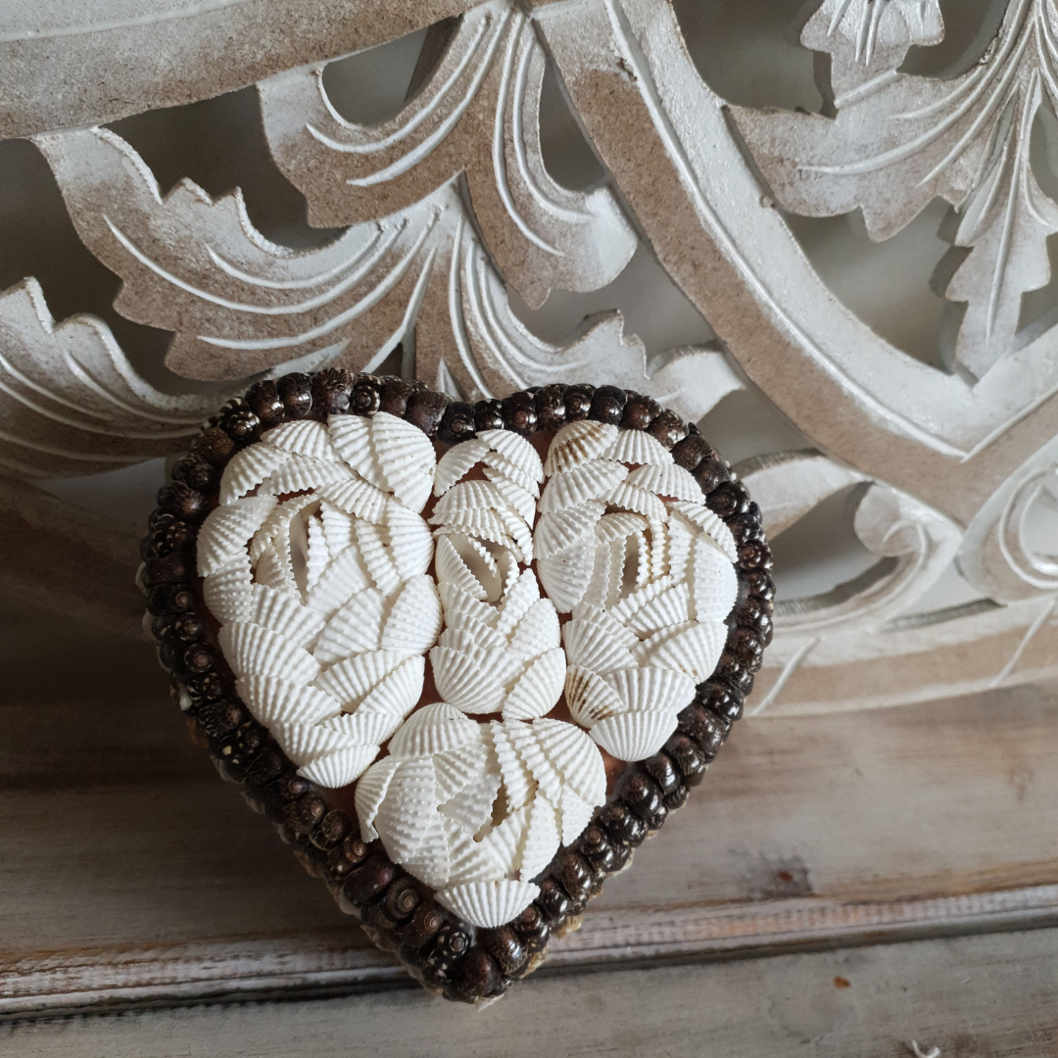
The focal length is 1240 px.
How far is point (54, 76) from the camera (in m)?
0.21
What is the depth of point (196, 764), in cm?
27.7
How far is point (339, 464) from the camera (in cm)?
22.2
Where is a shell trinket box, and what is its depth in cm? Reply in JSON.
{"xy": [457, 645], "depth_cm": 22.0}
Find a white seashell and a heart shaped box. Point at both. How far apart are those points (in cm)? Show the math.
White seashell: pixel (488, 901), depth ≈ 20.8 cm
Heart shaped box: pixel (333, 812), depth ≈ 21.4 cm
Gap in the image plane ≈ 3.0 cm
Depth gap = 21.4 - 20.8 = 0.6 cm
Distance = √(gap in the image plane² + depth gap²) = √(3.0² + 0.6²) = 3.1 cm
